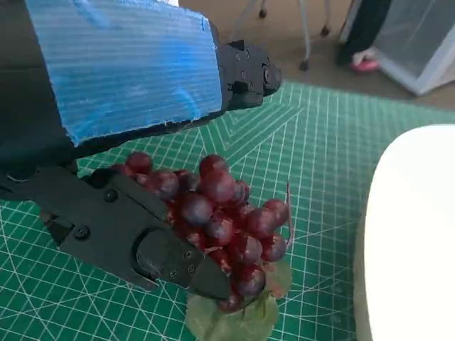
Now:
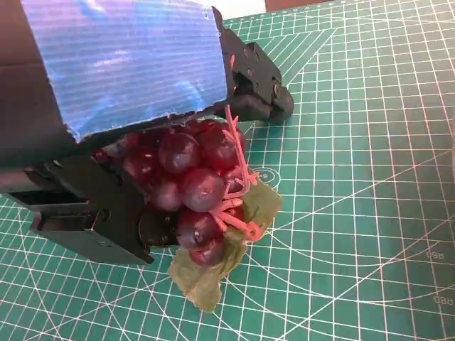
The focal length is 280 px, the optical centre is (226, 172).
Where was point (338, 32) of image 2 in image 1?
[291, 120]
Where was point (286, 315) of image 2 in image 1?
hidden
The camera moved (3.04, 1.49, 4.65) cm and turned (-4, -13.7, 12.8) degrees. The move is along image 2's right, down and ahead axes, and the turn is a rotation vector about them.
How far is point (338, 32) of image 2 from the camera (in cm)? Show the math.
In image 1: (291, 120)
Lens distortion: small
Without the rotation = (291, 120) rotated by (4, 13.7, -12.8) degrees = (351, 72)
Shift in y = 72 - 32 = 40 px
Pixels from centre = 72 - 172 = -100 px
Depth = (focal length * move down - pixels from centre * move ahead) / shift = (280 * 1.49 - (-100) * 4.65) / 40 = (417.2 - (-465)) / 40 = 882.2 / 40 = 22.1 cm
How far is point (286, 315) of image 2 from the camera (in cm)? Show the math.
In image 1: hidden, so can't triangulate
Depth ~ 11.8 cm
